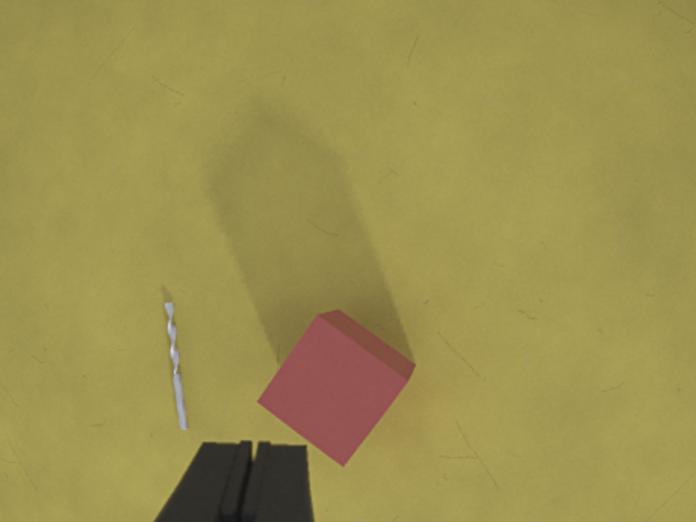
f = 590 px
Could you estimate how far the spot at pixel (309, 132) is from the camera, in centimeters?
25.3 cm from the camera.
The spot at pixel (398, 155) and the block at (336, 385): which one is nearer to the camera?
The block at (336, 385) is in front.
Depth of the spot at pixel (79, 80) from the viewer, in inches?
Estimated at 10.9 in.
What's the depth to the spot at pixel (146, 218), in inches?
Looks like 10.5 in.
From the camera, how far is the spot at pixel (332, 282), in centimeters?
It's about 24.9 cm away.
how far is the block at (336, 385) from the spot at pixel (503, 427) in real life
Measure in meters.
Around 0.079 m, point to point.
